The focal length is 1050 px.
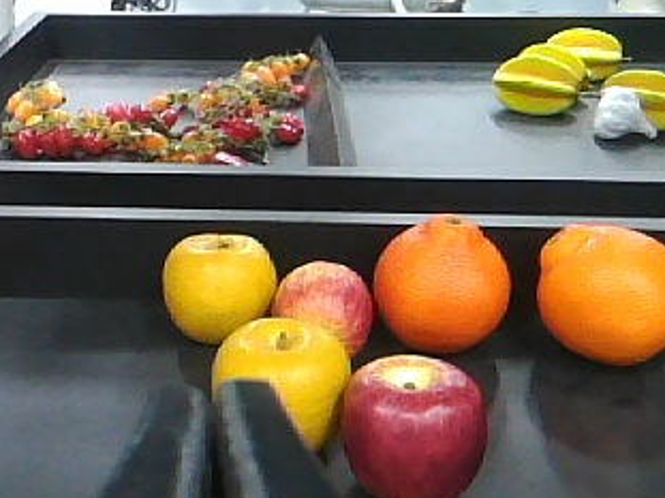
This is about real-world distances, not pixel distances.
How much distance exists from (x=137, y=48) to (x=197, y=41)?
9.0cm

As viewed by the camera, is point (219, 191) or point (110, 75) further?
point (110, 75)

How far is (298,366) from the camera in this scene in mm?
616

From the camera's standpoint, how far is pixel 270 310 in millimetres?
759

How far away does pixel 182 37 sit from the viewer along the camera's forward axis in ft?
5.084

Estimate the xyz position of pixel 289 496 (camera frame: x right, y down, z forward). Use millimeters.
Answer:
(-4, 21, 92)

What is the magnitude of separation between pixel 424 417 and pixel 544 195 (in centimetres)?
39.1

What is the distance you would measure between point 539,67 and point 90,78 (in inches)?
23.73

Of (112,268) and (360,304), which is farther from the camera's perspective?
(112,268)

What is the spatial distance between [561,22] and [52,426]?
3.707 feet

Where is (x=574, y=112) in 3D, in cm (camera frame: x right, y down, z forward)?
(29.5, -17.0, 136.3)

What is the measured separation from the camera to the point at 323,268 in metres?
0.741

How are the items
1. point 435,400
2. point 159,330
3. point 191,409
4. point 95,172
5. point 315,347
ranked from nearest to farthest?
point 191,409
point 435,400
point 315,347
point 159,330
point 95,172

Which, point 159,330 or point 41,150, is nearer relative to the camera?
point 159,330

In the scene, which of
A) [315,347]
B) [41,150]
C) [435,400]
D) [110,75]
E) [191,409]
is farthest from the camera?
[110,75]

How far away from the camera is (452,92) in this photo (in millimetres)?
1450

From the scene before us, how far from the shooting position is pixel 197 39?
1551 mm

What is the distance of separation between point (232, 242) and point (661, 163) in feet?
1.969

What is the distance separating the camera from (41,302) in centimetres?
82.0

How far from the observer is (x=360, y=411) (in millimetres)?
592

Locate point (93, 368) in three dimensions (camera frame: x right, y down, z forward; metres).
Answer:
(-0.167, 0.084, 0.729)

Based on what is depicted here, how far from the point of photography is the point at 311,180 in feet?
2.975

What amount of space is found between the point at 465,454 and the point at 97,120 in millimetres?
728
